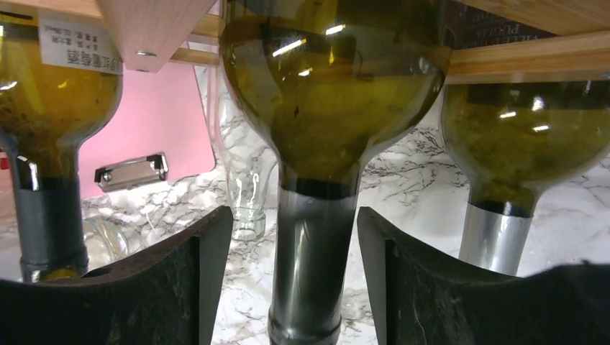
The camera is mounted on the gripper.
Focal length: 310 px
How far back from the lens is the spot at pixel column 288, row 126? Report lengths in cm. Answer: I'd estimate 8.8 centimeters.
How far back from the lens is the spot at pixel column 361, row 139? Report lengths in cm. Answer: I'd estimate 8.8 centimeters.
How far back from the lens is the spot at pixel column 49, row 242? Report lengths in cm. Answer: I'd estimate 16.2 centimeters.
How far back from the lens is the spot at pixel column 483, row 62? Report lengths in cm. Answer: I'd estimate 9.7 centimeters.
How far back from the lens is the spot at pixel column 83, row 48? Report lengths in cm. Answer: I'd estimate 13.7 centimeters.
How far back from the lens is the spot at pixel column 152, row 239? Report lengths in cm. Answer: I'd estimate 35.0 centimeters.
